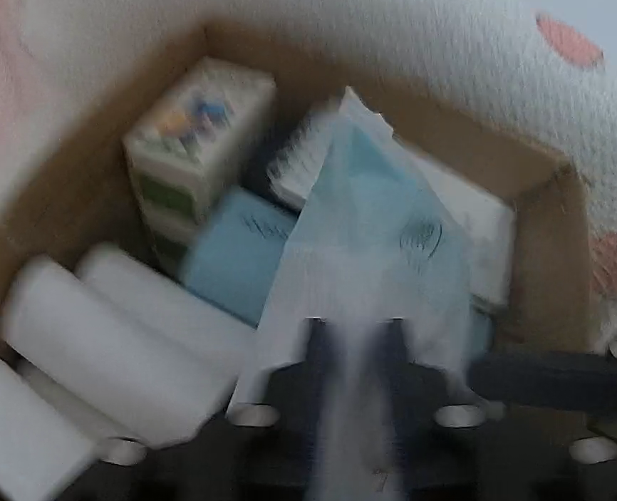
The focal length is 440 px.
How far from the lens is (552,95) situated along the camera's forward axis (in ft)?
0.664

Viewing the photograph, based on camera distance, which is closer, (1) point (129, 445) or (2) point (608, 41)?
(1) point (129, 445)

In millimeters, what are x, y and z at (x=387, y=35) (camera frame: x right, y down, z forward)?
(39, -112, 208)

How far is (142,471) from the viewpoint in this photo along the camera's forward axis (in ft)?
0.228

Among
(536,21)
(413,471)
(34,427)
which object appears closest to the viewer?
(413,471)

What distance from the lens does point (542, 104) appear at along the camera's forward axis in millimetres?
205

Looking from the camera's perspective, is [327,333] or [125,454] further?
[327,333]

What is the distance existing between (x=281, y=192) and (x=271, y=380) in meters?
0.129

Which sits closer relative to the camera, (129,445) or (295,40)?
(129,445)

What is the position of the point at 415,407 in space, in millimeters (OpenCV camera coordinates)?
(22, 33, 86)

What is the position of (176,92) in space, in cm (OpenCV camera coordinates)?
(-7.5, -8.5, 22.4)

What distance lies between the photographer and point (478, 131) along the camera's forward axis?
21.9 cm

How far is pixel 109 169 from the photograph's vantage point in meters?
0.208

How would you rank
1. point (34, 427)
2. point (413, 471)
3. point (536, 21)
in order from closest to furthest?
point (413, 471), point (34, 427), point (536, 21)

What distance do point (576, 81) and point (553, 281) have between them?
115 mm

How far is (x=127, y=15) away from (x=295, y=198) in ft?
0.563

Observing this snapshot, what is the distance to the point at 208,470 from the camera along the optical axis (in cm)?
6.9

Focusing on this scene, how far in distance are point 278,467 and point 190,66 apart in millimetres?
228

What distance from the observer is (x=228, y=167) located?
0.711 feet

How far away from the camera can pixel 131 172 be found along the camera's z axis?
0.704ft

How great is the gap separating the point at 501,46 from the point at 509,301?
0.138 metres

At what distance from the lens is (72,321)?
0.160 meters
